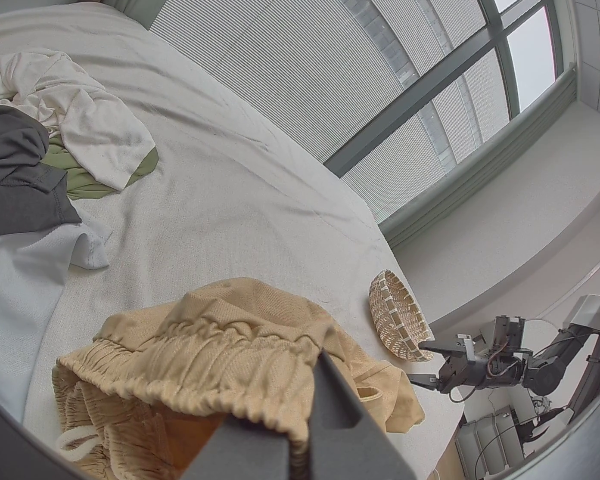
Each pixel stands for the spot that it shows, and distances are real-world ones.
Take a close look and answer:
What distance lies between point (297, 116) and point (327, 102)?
0.195 meters

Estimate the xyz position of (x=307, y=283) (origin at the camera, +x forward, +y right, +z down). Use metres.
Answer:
(0.440, 0.016, 0.087)

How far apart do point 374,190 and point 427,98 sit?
745mm

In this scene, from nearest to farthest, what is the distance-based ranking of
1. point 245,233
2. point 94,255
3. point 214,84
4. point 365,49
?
point 94,255 → point 245,233 → point 214,84 → point 365,49

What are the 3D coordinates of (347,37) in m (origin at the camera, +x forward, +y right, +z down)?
(0.901, 0.264, -1.071)

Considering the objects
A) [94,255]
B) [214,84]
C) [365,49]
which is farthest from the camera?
[365,49]

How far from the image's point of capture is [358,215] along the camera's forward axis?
1180 millimetres

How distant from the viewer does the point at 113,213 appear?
0.710ft

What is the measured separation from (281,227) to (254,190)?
0.344 feet

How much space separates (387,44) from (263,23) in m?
0.706

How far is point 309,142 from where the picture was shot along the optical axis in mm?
1343

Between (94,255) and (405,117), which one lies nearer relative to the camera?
(94,255)

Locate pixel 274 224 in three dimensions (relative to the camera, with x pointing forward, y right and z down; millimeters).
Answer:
(474, -54, -33)

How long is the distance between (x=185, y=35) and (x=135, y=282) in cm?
119.1

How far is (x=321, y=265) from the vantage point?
20.76 inches

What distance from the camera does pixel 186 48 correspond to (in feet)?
2.512

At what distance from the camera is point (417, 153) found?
1.435 m

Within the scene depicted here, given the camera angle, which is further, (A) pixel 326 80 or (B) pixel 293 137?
(B) pixel 293 137

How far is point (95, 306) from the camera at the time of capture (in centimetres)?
15.7

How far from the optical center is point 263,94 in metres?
1.051

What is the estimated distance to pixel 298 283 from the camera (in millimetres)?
420

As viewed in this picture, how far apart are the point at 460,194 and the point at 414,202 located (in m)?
0.471

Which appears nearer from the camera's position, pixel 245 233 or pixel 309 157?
pixel 245 233
